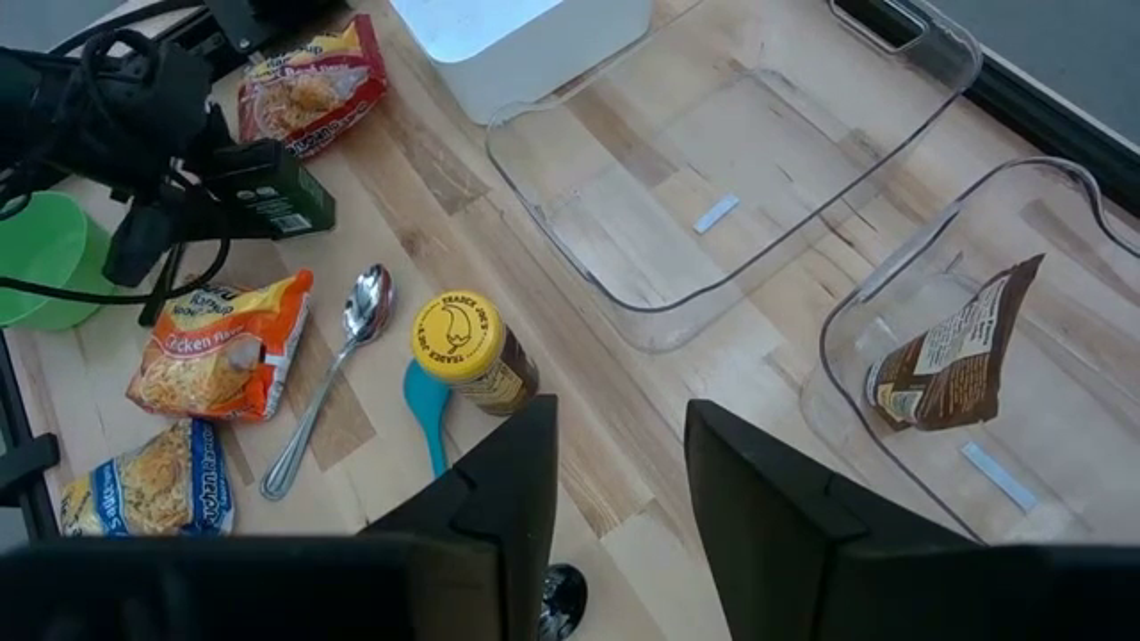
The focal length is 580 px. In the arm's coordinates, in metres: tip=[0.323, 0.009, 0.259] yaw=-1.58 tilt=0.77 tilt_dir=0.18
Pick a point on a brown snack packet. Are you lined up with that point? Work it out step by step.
Brown snack packet: at (936, 380)
Spot straight below the gripper: (664, 520)
Error right in the picture: about 0.141 m
Error up in the picture: about 0.062 m
Picture right, in the arm's axes = (cos(yaw), sin(yaw)) = (cos(-1.58), sin(-1.58)) = (-0.009, -1.000)
Picture up, in the arm's axes = (-sin(yaw), cos(yaw)) = (1.000, -0.009)
Move = error right * picture right + error up * picture up = 0.141 * (-0.009, -1.000) + 0.062 * (1.000, -0.009) = (0.061, -0.142) m
Target = tip + move = (0.323, 0.009) + (0.061, -0.142) = (0.384, -0.133) m
Distance to move = sqrt(0.061^2 + (-0.142)^2) = 0.155 m
Lined up (within 0.02 m)? 0.155 >= 0.02, so no
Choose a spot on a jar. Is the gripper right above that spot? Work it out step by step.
Jar: at (469, 353)
Spot straight below the gripper: (664, 520)
Error right in the picture: about -0.093 m
Error up in the picture: about 0.075 m
Picture right, in the arm's axes = (cos(yaw), sin(yaw)) = (cos(-1.58), sin(-1.58)) = (-0.009, -1.000)
Picture up, in the arm's axes = (-sin(yaw), cos(yaw)) = (1.000, -0.009)
Move = error right * picture right + error up * picture up = -0.093 * (-0.009, -1.000) + 0.075 * (1.000, -0.009) = (0.076, 0.092) m
Target = tip + move = (0.323, 0.009) + (0.076, 0.092) = (0.399, 0.101) m
Distance to move = sqrt(0.076^2 + 0.092^2) = 0.119 m
Lined up (within 0.02 m)? 0.119 >= 0.02, so no
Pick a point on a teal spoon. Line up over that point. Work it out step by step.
Teal spoon: at (424, 392)
Spot straight below the gripper: (664, 520)
Error right in the picture: about -0.158 m
Error up in the picture: about 0.084 m
Picture right, in the arm's axes = (cos(yaw), sin(yaw)) = (cos(-1.58), sin(-1.58)) = (-0.009, -1.000)
Picture up, in the arm's axes = (-sin(yaw), cos(yaw)) = (1.000, -0.009)
Move = error right * picture right + error up * picture up = -0.158 * (-0.009, -1.000) + 0.084 * (1.000, -0.009) = (0.085, 0.157) m
Target = tip + move = (0.323, 0.009) + (0.085, 0.157) = (0.408, 0.166) m
Distance to move = sqrt(0.085^2 + 0.157^2) = 0.179 m
Already lined up (within 0.02 m)? 0.179 >= 0.02, so no
